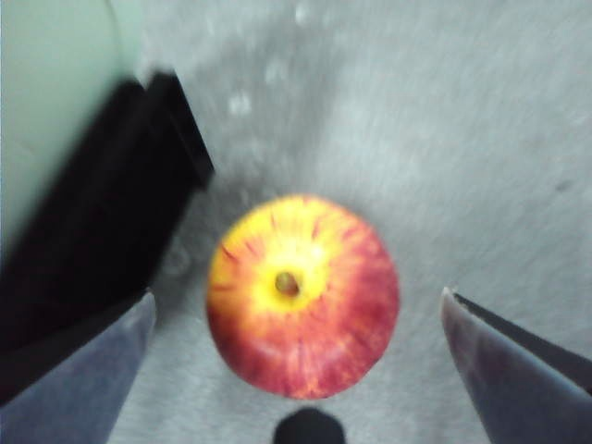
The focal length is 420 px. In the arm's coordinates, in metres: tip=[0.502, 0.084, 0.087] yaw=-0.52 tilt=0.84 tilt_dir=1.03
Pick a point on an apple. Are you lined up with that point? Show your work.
Apple: at (303, 294)
Going straight down, the gripper lands at: (302, 302)
Gap right in the picture ~ 0.000 m
Gap up in the picture ~ 0.002 m
Picture right, in the arm's axes = (cos(yaw), sin(yaw)) = (cos(-0.52), sin(-0.52)) = (0.868, -0.497)
Picture up, in the arm's axes = (-sin(yaw), cos(yaw)) = (0.497, 0.868)
Move = gap right * picture right + gap up * picture up = 0.000 * (0.868, -0.497) + 0.002 * (0.497, 0.868) = (0.001, 0.002) m
Goal = tip + move = (0.502, 0.084) + (0.001, 0.002) = (0.503, 0.086) m
Distance to move = sqrt(0.001**2 + 0.002**2) = 0.002 m
Lined up (within 0.02 m)? 0.002 < 0.02, so yes
